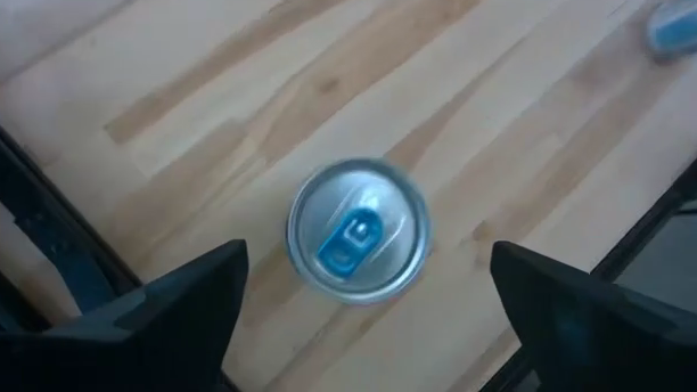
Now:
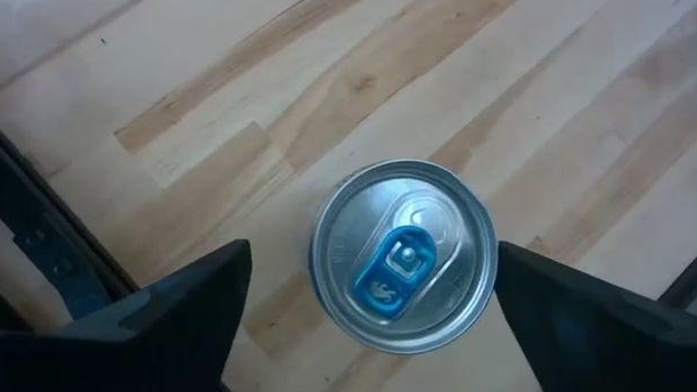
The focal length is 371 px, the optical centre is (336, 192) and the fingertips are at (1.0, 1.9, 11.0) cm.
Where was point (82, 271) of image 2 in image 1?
[78, 251]
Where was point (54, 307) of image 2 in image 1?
[51, 283]
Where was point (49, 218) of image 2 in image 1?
[47, 203]
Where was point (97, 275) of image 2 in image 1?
[92, 255]
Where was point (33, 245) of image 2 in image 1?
[33, 227]
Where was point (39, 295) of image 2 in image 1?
[38, 272]
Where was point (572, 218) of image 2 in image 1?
[514, 205]
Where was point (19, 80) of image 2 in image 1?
[15, 78]
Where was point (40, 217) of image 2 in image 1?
[40, 203]
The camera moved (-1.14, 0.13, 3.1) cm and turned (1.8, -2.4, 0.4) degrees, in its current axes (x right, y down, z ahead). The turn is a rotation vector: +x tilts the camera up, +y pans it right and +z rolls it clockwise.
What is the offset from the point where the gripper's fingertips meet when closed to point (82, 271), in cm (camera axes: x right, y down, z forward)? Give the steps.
Same point in image 1: (78, 251)
Lens distortion: small, but there's too little parallax to triangulate reliably
Depth ≈ 18.9 cm
Right of the camera ≈ -13.1 cm
Down from the camera ≈ 4.1 cm
From the fingertips = (right, down, depth) - fingertips = (-13.1, 4.1, 18.9) - (1.0, 1.9, 11.0) = (-14.1, 2.2, 7.9) cm
Between the fingers? no
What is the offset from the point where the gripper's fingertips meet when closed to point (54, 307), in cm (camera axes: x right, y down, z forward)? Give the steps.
Same point in image 1: (51, 283)
Lens distortion: small
Corrected for the turn = (51, 283) rotated by (-1.8, 2.4, -0.4) degrees = (73, 294)
Disparity in x = 73 - 54 = 19 px
Pixels from centre = 73 - 336 = -263 px
Depth = (focal length * move right - pixels from centre * move ahead) / disparity = (371 * (-1.14) - (-263) * 3.1) / 19 = (-422.94 - (-815.3)) / 19 = 392.36 / 19 = 20.7 cm
Right of the camera ≈ -16.1 cm
Down from the camera ≈ 6.5 cm
From the fingertips = (right, down, depth) - fingertips = (-16.1, 6.5, 20.7) - (1.0, 1.9, 11.0) = (-17.1, 4.6, 9.7) cm
Between the fingers? no
